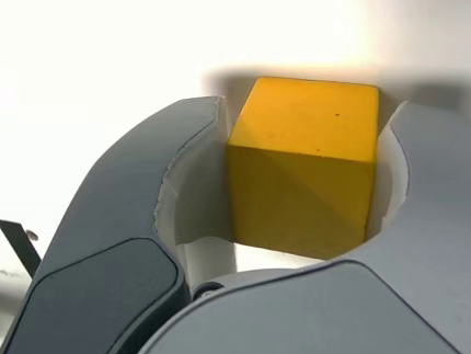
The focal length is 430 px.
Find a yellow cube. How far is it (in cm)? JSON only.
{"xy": [301, 145], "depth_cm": 10.8}
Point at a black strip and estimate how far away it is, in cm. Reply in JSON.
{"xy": [12, 230], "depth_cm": 26.1}
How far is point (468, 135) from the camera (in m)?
0.09
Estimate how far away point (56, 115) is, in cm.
18.9
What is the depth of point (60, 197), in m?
0.23
